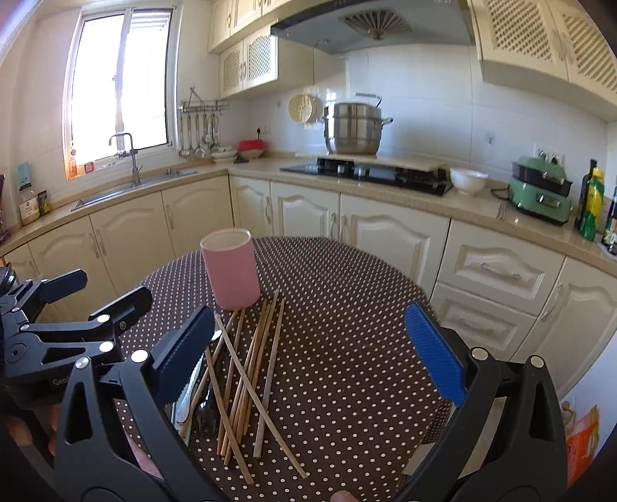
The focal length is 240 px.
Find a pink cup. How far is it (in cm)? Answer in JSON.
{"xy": [230, 268], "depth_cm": 32.8}
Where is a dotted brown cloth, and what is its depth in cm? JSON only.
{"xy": [347, 328], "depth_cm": 31.7}
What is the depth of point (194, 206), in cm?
123.2
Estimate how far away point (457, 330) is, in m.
0.674
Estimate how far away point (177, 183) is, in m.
1.121
